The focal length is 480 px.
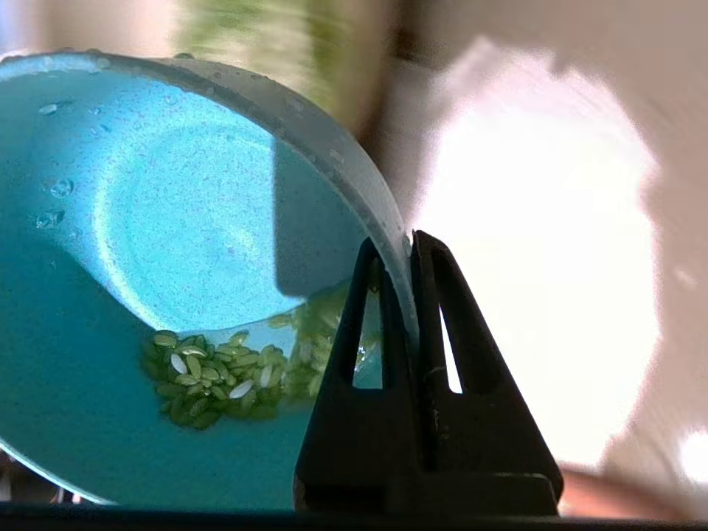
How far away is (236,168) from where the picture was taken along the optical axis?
0.516ft

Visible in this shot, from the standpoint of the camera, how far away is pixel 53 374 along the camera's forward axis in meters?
0.166

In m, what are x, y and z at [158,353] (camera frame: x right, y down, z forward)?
(-0.077, 0.035, 0.188)

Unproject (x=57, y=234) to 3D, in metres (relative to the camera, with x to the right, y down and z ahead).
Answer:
(-0.102, -0.010, 0.163)

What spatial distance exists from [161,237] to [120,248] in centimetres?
1.6

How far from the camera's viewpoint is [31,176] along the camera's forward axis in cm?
14.3

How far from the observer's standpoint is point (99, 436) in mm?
167

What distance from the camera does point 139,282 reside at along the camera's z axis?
183mm

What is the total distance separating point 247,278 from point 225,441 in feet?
0.199

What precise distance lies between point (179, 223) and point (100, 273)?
0.037 metres

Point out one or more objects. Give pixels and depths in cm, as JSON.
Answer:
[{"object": "teal bowl", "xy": [32, 295], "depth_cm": 16.2}]

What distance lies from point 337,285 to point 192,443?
79 millimetres

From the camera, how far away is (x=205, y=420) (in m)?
0.180

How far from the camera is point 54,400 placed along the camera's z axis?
16.4cm

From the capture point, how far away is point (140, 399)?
0.180m
